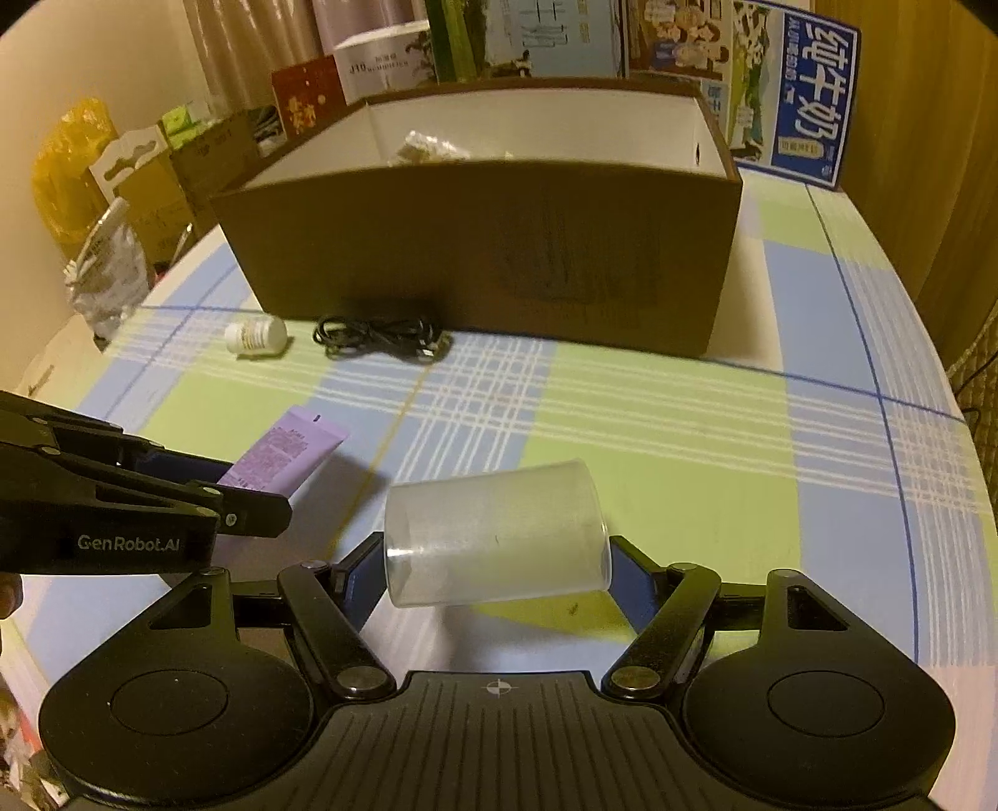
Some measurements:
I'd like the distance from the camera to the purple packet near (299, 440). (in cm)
The camera is 20.1 centimetres from the purple packet near (299, 440).
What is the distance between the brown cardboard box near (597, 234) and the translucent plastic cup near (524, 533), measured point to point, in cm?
Around 16.2 centimetres, point to point.
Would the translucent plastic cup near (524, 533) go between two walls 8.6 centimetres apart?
yep
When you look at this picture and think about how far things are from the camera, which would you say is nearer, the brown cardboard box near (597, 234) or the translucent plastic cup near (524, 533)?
The translucent plastic cup is closest.
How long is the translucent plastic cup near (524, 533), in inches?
Probably 2.5 inches.
